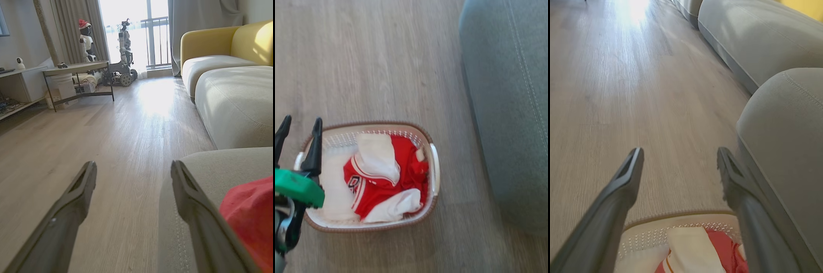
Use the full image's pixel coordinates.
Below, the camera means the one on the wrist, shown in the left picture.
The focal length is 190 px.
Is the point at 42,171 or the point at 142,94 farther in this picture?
the point at 142,94

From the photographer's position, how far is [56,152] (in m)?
1.29

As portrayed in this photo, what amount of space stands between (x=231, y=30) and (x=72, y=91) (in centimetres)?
215.2

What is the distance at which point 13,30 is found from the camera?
2.27m

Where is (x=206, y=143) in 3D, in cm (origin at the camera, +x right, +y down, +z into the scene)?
(42.5, 4.4, 115.4)

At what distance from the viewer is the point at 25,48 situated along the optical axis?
2474 millimetres

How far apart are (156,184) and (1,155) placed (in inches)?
47.26

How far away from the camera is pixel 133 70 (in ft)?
11.29

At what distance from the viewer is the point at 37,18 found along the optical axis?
8.921 ft

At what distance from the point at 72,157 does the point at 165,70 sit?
9.550ft

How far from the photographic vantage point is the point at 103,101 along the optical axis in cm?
240.3

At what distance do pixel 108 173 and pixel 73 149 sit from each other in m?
0.44

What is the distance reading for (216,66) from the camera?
157.0cm

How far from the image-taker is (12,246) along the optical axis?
0.66 metres

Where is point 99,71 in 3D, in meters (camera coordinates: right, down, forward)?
(-0.692, -1.201, 3.472)

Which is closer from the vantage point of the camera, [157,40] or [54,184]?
[54,184]

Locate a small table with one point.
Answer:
[85, 68]

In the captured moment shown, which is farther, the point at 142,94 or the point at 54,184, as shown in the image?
the point at 142,94
